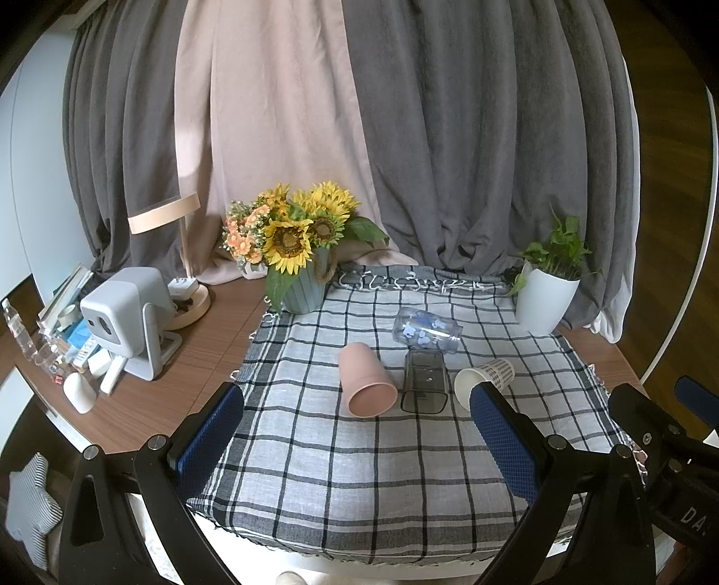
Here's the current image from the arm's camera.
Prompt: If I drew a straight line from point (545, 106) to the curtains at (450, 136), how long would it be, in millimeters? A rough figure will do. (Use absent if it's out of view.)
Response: about 236 millimetres

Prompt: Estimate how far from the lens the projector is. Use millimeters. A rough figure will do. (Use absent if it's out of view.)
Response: about 274 millimetres

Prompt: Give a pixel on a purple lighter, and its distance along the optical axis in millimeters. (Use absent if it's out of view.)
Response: absent

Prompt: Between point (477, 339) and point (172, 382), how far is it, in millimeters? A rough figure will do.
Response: about 477 millimetres

